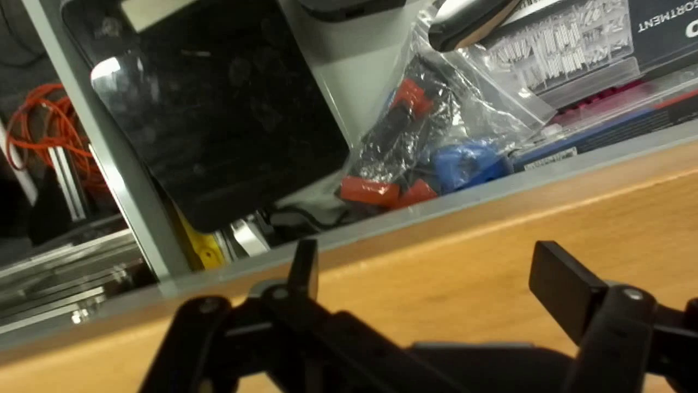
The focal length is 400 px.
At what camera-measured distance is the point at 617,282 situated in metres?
0.204

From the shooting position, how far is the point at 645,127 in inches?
10.92

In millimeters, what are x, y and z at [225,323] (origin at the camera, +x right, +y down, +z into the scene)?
(-32, 32, 102)

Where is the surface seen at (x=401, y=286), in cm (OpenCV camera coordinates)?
(2.7, 4.6, 21.3)

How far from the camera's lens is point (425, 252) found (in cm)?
20.9

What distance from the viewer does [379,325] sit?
22.0cm

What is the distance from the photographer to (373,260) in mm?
213

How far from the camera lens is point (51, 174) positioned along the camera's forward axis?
3.761 feet

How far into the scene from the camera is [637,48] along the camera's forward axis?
286 mm

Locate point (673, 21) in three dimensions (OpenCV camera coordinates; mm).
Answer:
(225, -124, 280)

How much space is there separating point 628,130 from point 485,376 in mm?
267

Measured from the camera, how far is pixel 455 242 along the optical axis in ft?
0.677

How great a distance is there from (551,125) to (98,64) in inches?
13.07

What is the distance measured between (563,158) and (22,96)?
4.628ft

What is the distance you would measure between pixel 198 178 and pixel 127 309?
0.357ft

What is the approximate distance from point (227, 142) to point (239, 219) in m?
0.068

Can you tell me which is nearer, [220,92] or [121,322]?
[121,322]

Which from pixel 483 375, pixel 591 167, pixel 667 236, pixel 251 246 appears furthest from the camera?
pixel 251 246

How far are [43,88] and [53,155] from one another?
8.18 inches

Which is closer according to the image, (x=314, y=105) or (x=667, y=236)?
(x=667, y=236)

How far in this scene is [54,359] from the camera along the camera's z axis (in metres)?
0.239

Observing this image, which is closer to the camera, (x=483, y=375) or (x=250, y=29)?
(x=483, y=375)

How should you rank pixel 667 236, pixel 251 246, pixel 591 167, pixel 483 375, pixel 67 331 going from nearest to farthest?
pixel 483 375 → pixel 667 236 → pixel 591 167 → pixel 67 331 → pixel 251 246
